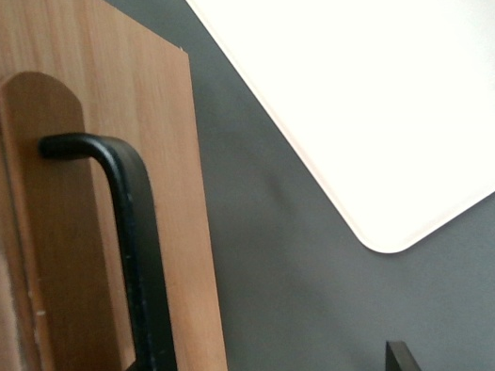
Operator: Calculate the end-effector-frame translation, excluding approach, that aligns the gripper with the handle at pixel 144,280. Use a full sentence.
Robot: The alignment correction needed for the handle at pixel 144,280 in the gripper frame is 3.9 cm to the left and 4.0 cm up.
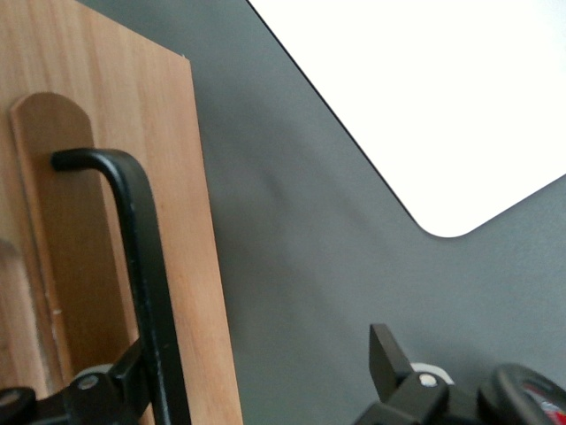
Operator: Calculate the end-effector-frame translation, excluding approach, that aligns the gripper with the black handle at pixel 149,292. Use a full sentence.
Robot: The alignment correction needed for the black handle at pixel 149,292 in the gripper frame is 3.7 cm to the left and 3.1 cm up.
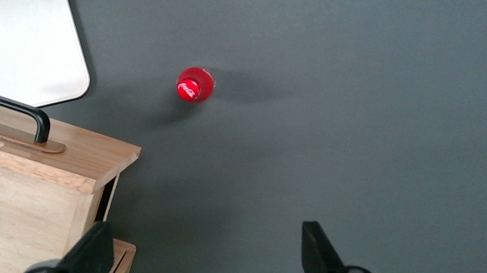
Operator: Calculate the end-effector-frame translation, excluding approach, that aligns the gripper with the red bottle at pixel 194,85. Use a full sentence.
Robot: The alignment correction needed for the red bottle at pixel 194,85 in the gripper frame is 2.8 cm to the left and 6.1 cm up.
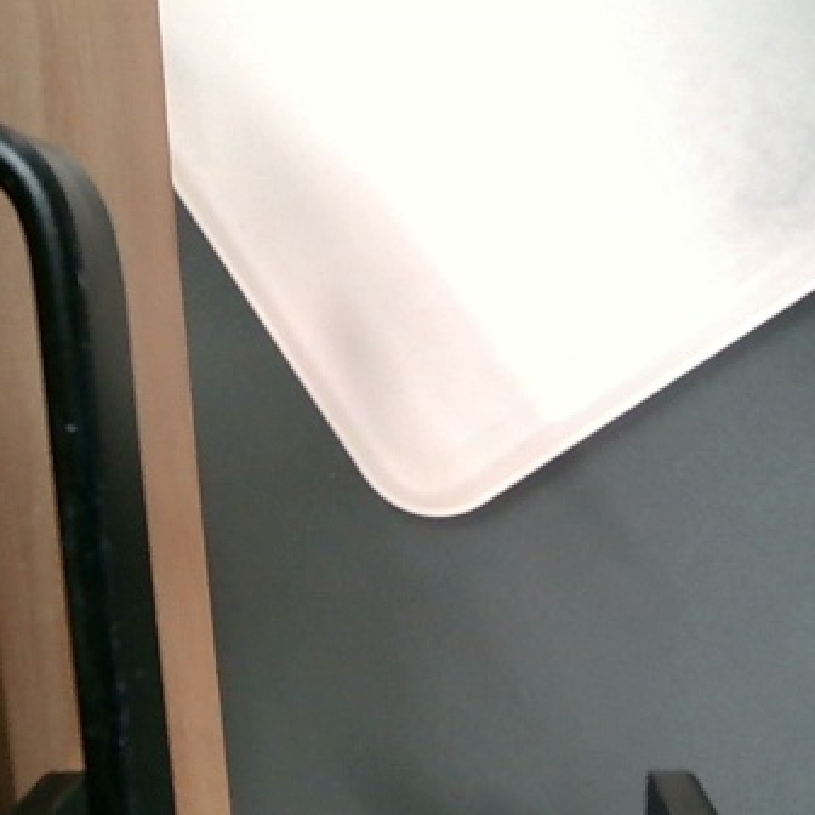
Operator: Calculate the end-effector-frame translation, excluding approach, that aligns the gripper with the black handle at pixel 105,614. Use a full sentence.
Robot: The alignment correction needed for the black handle at pixel 105,614 in the gripper frame is 3.1 cm to the left and 3.8 cm up.
